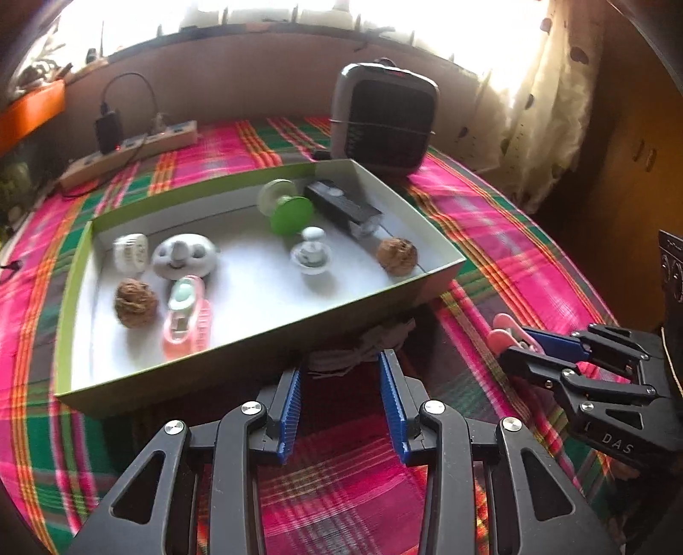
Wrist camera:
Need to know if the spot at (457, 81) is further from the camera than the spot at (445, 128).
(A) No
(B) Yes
A
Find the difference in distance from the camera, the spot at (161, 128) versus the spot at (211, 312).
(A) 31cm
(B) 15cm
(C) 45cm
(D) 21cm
B
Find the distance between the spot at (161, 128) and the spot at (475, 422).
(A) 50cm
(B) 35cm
A
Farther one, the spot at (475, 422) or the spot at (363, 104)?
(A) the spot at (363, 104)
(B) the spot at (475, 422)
A
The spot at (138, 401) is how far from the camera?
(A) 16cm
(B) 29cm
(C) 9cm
C
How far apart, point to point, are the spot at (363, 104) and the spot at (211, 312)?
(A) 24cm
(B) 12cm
A
